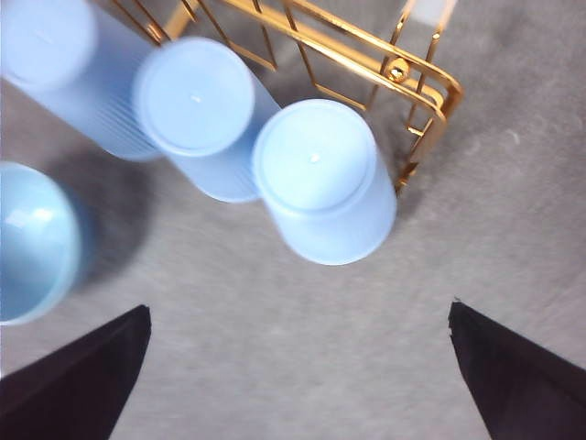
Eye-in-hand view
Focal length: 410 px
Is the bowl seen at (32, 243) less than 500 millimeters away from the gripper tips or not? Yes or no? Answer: yes
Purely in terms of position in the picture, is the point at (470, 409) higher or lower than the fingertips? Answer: lower
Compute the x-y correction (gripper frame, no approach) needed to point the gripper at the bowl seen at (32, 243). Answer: left: 230 millimeters; down: 76 millimeters
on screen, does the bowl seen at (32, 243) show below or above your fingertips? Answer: above
